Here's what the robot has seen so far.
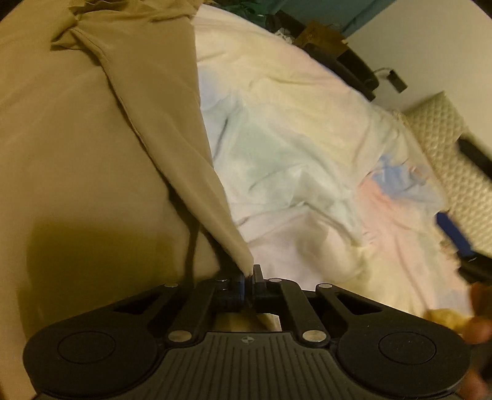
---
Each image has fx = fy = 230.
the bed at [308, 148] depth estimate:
30.6 cm.
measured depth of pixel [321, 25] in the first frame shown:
105.4 cm.
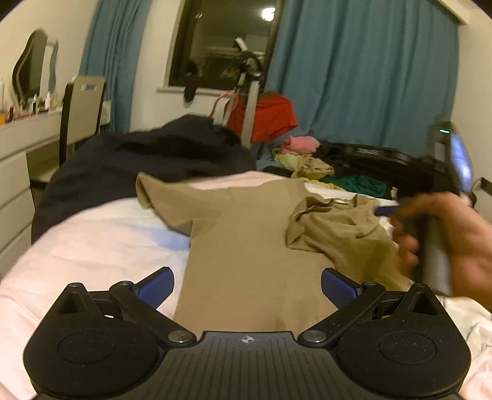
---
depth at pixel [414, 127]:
140.7 cm.
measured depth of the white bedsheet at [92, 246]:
26.4 cm.
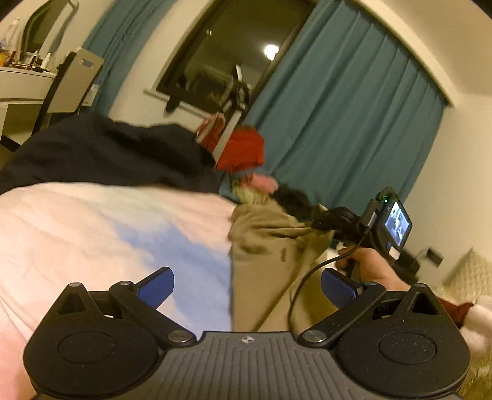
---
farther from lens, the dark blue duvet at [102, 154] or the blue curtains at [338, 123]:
The blue curtains.
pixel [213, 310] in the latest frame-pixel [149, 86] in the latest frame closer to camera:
Pixel [213, 310] in the latest frame.
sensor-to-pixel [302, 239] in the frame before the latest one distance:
35.5 cm.
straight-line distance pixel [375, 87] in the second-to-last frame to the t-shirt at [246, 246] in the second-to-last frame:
164.2 cm.
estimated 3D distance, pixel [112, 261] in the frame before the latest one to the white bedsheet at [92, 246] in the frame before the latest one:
4.8 cm.
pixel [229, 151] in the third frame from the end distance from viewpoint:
22.7 cm.
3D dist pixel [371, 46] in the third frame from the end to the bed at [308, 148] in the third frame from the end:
173.9 cm.
